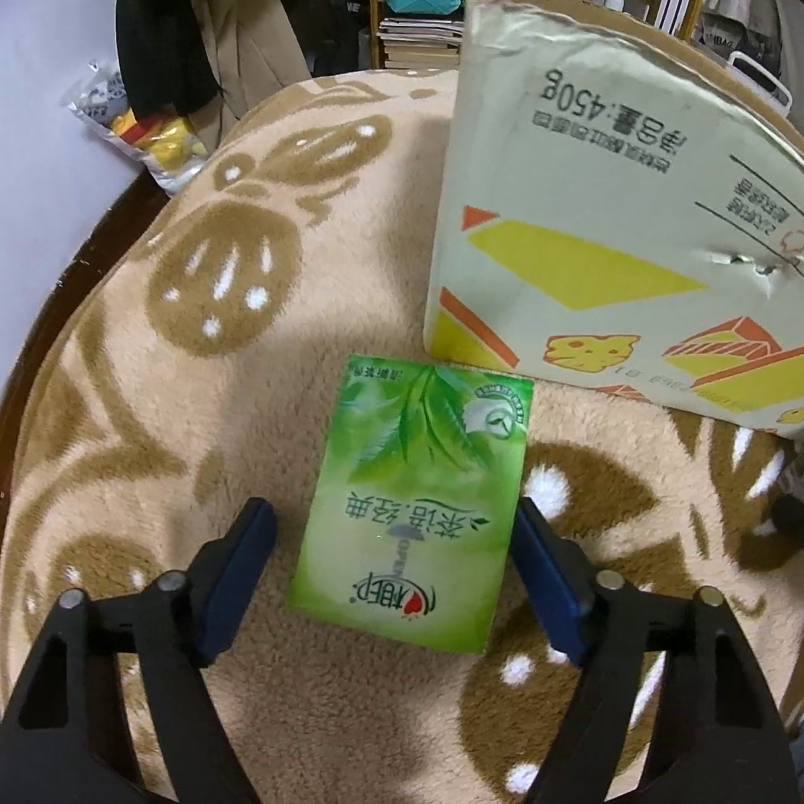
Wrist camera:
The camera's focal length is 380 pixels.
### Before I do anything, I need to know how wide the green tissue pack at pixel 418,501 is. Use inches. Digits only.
2.0

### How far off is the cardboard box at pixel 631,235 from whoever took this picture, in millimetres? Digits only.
58

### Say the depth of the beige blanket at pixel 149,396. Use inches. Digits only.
5.7

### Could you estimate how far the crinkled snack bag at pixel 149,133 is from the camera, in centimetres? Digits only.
53.9

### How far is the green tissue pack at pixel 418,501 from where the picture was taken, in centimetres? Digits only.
8.8

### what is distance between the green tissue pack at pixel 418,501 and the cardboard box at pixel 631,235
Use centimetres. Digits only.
7.5

